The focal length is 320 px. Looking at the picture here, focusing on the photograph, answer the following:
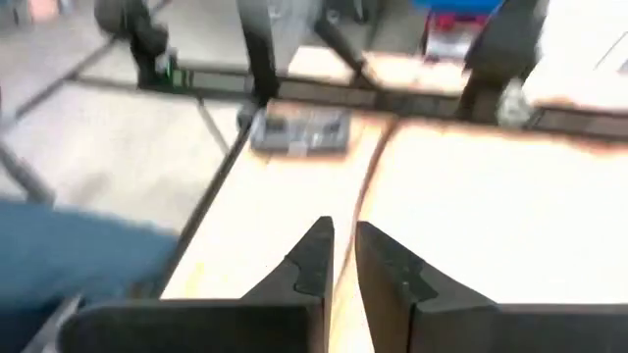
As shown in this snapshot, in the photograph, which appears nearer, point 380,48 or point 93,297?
point 93,297

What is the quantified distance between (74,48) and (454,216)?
2881 mm

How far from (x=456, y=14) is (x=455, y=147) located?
157.8cm

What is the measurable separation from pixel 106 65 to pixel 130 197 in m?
1.258

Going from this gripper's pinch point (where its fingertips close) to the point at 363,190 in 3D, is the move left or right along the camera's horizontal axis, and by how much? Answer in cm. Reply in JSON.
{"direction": "right", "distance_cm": 5.6}

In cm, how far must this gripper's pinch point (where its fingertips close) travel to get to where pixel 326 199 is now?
33.1

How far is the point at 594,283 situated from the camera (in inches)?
13.63

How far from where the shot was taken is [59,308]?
0.586 metres

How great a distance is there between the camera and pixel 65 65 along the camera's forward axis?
2152 mm

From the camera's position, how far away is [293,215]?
42.7 centimetres

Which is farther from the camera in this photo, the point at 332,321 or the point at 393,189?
the point at 393,189

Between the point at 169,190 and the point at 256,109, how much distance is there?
3.365ft

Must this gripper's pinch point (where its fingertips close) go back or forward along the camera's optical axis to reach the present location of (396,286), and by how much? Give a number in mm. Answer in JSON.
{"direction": "back", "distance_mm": 42}

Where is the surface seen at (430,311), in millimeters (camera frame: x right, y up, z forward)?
(20, -23, 54)

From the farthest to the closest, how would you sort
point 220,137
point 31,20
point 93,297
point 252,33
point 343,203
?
1. point 31,20
2. point 220,137
3. point 93,297
4. point 252,33
5. point 343,203

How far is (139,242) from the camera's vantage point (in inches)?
23.49

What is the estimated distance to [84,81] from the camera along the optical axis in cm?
201.6

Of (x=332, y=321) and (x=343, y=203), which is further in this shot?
(x=343, y=203)

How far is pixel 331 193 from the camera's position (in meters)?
0.446

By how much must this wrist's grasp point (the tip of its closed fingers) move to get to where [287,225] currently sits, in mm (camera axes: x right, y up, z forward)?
(-48, -43, 309)

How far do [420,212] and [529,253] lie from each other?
0.430ft

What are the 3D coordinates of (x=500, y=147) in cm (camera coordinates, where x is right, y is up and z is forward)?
(28.1, 4.6, 47.9)

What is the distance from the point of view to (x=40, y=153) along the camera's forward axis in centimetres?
161.2

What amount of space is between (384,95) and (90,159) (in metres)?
1.618

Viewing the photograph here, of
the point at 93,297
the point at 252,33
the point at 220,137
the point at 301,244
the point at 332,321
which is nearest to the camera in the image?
the point at 301,244

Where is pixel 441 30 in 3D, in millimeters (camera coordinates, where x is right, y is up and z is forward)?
(737, 865, 1853)

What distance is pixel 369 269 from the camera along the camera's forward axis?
8.6cm
